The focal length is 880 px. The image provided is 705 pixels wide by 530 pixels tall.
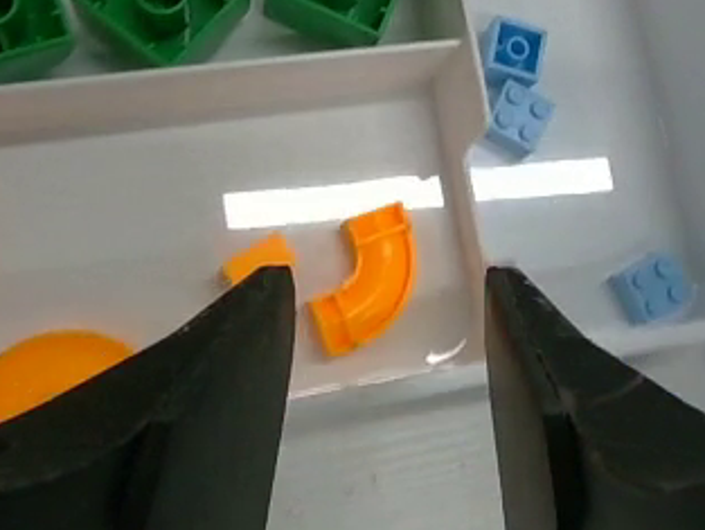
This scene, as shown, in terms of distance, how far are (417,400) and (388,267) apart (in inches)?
1.48

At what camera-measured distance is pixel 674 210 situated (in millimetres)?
256

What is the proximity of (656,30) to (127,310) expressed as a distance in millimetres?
169

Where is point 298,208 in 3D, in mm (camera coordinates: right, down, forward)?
(-14, -15, 237)

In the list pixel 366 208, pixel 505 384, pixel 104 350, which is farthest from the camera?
pixel 366 208

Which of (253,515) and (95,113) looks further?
(95,113)

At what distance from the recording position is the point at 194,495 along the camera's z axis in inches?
3.60

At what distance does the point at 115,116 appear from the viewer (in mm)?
222

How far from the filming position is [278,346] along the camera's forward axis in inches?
5.50

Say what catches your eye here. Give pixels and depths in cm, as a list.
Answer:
- tray [701,64]: 23.4 cm

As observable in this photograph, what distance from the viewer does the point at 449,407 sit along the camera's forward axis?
241mm

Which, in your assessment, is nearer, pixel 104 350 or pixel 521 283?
pixel 521 283

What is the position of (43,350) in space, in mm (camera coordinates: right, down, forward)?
(-71, 19, 214)

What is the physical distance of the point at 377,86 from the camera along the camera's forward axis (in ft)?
0.770

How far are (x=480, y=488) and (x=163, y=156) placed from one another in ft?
0.399

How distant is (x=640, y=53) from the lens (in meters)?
0.260

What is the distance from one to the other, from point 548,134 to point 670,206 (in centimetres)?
4.3

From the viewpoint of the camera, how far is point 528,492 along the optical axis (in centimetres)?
9.5
